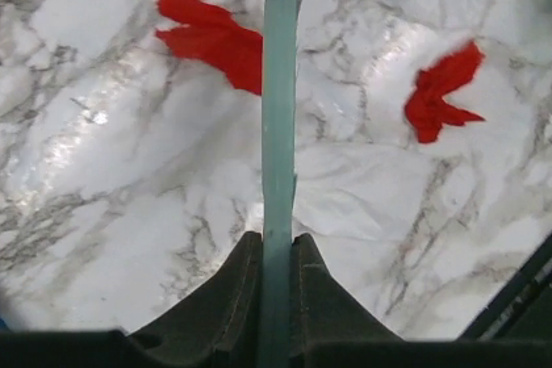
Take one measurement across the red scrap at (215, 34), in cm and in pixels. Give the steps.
True span ≈ 3.4 cm
Edges: (201, 61), (228, 11)
Span in pixels = sqrt((228 - 201)^2 + (61 - 11)^2) = 57 px
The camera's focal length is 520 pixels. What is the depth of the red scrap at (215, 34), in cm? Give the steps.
Depth = focal length * true span / span in pixels = 520 * 3.4 / 57 = 31.0 cm
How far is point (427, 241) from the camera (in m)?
0.389
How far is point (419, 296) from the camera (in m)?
0.399
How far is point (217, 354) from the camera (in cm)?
6.3
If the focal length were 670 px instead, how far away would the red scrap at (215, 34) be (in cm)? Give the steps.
Depth = focal length * true span / span in pixels = 670 * 3.4 / 57 = 40.0 cm
